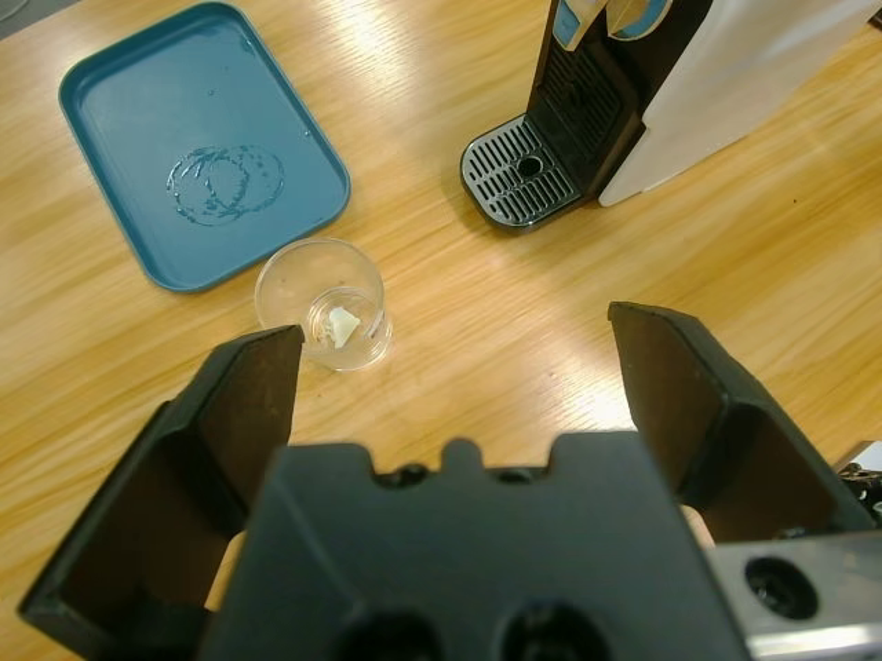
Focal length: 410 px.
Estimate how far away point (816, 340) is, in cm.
33.6
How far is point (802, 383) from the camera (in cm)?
32.9
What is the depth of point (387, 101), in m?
0.35
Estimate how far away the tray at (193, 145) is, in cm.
32.5
